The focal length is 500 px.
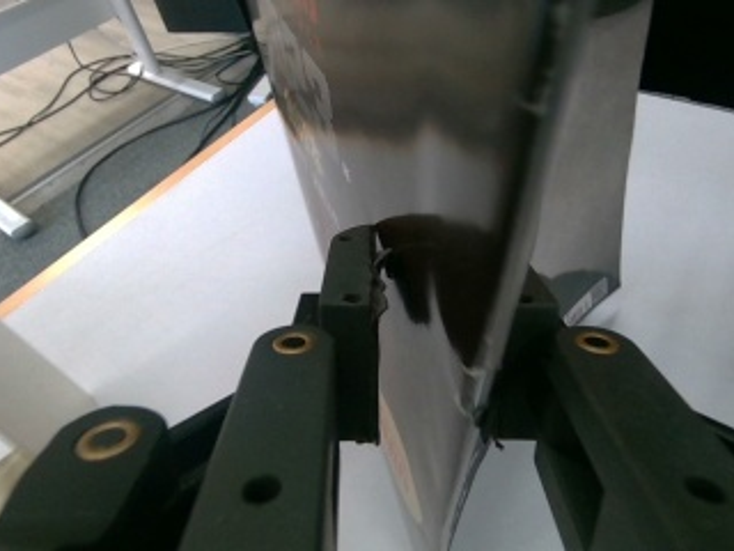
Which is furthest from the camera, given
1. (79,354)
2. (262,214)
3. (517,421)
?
(262,214)

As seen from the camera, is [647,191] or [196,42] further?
[196,42]

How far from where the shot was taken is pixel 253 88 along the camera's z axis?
186.2 cm

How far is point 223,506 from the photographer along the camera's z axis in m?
0.050

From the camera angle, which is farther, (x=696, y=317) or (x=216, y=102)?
(x=216, y=102)

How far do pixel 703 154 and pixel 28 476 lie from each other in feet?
1.484

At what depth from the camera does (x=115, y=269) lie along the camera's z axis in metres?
0.388

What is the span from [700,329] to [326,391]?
0.980 ft

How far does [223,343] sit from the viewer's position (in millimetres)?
330

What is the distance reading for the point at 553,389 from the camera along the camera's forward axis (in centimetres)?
7.6

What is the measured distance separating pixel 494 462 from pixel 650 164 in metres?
0.270

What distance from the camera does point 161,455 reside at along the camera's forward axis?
6.2 centimetres

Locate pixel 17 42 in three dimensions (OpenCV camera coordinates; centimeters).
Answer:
(-112.4, -74.9, 163.4)

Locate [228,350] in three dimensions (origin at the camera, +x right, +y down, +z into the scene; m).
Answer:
(-0.090, 0.048, 0.326)

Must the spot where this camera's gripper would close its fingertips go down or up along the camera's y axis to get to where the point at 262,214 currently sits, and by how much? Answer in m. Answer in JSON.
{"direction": "up", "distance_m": 0.051}

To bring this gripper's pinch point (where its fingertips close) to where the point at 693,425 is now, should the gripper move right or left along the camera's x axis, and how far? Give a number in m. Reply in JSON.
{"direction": "right", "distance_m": 0.026}

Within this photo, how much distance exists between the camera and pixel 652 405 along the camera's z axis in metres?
0.063

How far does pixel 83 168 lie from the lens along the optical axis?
1671 mm

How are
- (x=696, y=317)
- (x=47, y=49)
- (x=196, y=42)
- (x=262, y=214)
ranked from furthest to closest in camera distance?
(x=196, y=42) > (x=47, y=49) > (x=262, y=214) > (x=696, y=317)

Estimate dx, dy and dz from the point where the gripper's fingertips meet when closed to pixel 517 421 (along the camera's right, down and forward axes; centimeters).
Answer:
(1.3, 2.4, -2.2)

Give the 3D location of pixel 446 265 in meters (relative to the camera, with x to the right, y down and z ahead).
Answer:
(0.013, -0.002, 0.082)

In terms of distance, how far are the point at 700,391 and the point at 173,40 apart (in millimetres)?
2471

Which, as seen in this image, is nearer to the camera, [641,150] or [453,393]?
[453,393]

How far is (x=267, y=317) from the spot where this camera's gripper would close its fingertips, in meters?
0.242

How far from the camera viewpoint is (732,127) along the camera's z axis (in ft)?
1.278

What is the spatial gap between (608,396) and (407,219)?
0.047 m

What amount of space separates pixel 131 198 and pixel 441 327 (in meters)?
1.635
